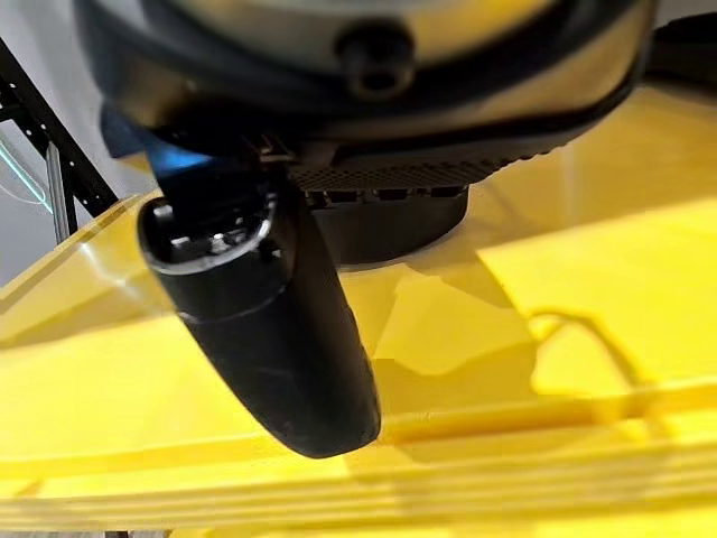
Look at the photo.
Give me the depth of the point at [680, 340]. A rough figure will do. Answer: About 12 centimeters.
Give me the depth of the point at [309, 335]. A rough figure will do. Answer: About 6 centimeters.
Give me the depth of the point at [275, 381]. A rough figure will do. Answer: About 6 centimeters.
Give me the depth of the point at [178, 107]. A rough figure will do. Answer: About 5 centimeters.
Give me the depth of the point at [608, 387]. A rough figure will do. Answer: About 11 centimeters.
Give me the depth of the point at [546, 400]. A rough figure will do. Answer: About 12 centimeters.
